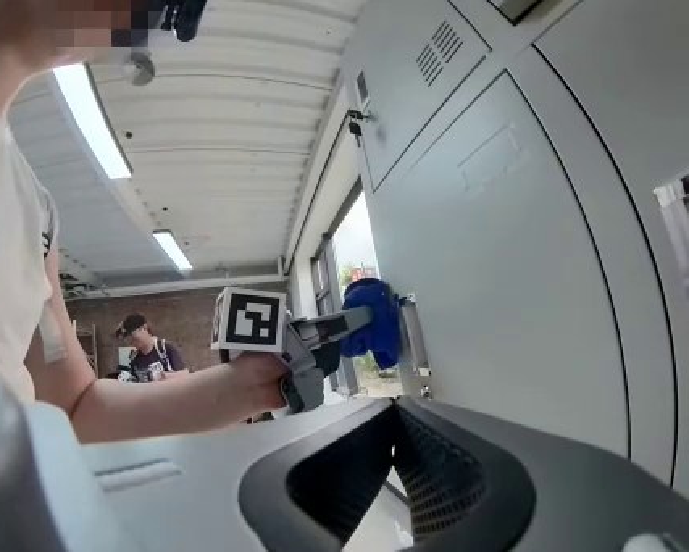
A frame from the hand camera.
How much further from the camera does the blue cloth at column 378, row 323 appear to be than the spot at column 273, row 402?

7.0 centimeters

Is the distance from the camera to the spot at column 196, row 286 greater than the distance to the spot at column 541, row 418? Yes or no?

yes

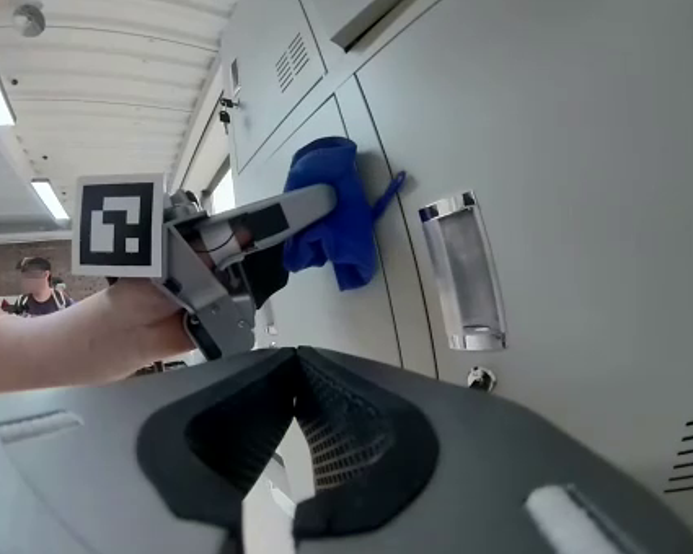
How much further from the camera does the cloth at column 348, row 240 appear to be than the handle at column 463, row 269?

2.7 centimeters

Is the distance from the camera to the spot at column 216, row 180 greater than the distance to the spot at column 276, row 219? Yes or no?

yes

